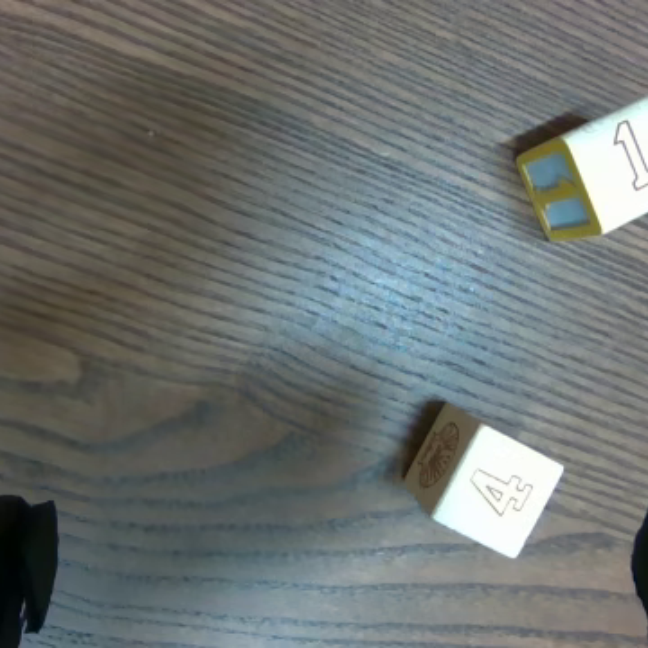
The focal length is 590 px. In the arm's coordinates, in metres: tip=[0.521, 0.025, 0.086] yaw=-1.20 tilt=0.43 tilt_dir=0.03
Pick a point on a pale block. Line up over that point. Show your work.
Pale block: at (483, 479)
Spot straight below the gripper: (276, 420)
Error right in the picture ≈ 0.055 m
Error up in the picture ≈ -0.012 m
Picture right, in the arm's axes = (cos(yaw), sin(yaw)) = (cos(-1.20), sin(-1.20)) = (0.362, -0.932)
Picture up, in the arm's axes = (-sin(yaw), cos(yaw)) = (0.932, 0.362)
Move = error right × picture right + error up × picture up = 0.055 × (0.362, -0.932) + (-0.012) × (0.932, 0.362) = (0.009, -0.056) m
New position = tip + move = (0.521, 0.025) + (0.009, -0.056) = (0.530, -0.031) m
Length of the move = √(0.009² + (-0.056)²) = 0.057 m
Already lined up (within 0.02 m)? 0.057 ≥ 0.02, so no
